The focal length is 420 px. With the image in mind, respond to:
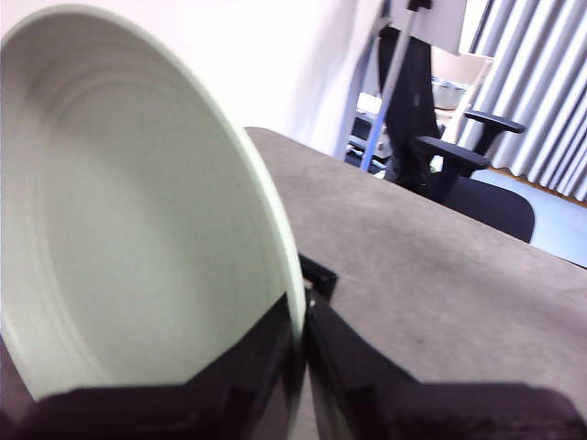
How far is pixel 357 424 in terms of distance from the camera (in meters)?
0.068

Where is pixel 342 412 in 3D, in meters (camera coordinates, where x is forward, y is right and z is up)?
(0.076, 0.008, -0.035)

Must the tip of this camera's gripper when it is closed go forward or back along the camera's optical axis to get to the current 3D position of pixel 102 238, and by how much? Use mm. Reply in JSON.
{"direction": "forward", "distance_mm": 52}

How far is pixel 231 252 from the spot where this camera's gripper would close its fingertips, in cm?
3.6

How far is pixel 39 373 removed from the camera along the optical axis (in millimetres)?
193

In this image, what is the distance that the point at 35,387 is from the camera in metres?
0.191

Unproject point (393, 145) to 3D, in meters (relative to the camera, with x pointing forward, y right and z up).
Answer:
(1.488, 0.334, 0.269)

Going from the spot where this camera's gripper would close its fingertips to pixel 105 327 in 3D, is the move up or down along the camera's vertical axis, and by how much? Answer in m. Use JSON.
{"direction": "down", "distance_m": 0.023}

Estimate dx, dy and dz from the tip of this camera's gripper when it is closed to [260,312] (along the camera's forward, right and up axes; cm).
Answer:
(1.7, -1.5, -0.6)

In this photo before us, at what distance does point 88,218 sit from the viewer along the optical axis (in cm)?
18.5

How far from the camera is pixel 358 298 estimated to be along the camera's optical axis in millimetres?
558

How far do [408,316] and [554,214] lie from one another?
106.53 inches

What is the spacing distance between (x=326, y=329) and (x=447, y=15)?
1.072 meters

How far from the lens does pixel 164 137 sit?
0.152 m

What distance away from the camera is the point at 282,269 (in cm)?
10.9

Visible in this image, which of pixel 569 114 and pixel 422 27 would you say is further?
pixel 569 114

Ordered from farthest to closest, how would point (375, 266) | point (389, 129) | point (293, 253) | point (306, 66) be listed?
point (389, 129), point (306, 66), point (375, 266), point (293, 253)

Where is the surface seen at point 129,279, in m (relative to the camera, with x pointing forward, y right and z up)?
(0.182, -0.074, -0.026)

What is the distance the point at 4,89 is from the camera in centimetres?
16.7

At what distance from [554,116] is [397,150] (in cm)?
199.3

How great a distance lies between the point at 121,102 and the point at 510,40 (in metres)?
3.256

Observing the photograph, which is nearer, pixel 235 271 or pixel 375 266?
pixel 235 271

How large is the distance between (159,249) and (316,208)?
1.842 feet

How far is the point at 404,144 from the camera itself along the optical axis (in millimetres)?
1480

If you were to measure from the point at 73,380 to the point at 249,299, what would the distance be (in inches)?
4.16

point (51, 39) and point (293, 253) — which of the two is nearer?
point (293, 253)

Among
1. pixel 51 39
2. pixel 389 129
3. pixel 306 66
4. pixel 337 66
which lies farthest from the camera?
pixel 389 129
